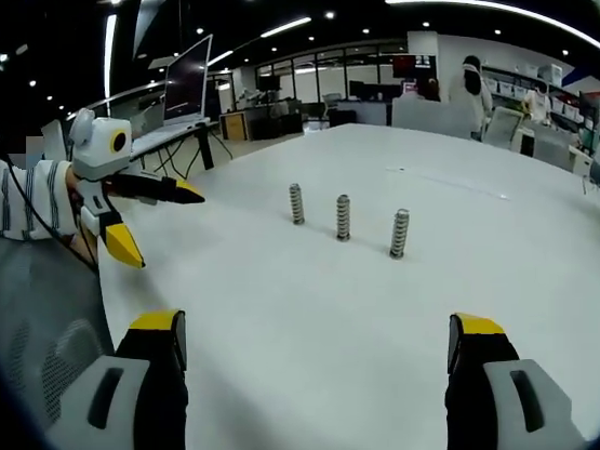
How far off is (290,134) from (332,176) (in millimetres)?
4843

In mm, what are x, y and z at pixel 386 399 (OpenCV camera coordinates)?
(58, 124, 118)

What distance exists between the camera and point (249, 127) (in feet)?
15.241

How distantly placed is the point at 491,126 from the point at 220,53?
5880 mm

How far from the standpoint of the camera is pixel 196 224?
1.188ft

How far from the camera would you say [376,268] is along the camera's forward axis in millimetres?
233

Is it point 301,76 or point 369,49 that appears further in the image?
point 301,76

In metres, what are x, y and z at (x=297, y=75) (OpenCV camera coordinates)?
(-0.113, -4.048, 5.255)

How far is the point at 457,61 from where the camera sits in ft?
10.933

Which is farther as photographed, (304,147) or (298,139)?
(298,139)

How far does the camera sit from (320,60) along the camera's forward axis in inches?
192.51

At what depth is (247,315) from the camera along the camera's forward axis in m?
0.201

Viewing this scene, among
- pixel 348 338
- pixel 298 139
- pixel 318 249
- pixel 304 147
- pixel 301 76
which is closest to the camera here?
pixel 348 338

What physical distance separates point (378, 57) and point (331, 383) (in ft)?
20.907

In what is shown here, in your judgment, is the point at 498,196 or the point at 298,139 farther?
the point at 298,139

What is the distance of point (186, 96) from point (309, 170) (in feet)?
1.430

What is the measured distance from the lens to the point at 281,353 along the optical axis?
0.165 m

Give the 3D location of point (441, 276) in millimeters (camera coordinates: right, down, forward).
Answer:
(150, 57, 207)

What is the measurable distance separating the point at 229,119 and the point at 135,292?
5398 millimetres

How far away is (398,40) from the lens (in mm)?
3972

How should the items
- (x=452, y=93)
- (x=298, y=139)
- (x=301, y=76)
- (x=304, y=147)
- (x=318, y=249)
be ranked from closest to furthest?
(x=318, y=249) < (x=304, y=147) < (x=298, y=139) < (x=452, y=93) < (x=301, y=76)

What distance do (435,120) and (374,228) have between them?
111.8 cm

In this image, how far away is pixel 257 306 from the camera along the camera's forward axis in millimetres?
210
